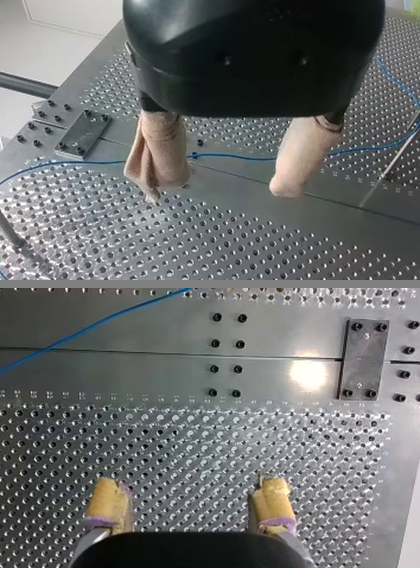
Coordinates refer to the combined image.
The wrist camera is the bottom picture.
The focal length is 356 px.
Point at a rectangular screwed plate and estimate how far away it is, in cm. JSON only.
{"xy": [363, 359], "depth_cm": 44.1}
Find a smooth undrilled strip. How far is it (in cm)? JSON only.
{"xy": [112, 371], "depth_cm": 43.6}
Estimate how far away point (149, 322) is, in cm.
42.5
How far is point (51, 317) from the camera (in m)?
0.418
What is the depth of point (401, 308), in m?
0.434
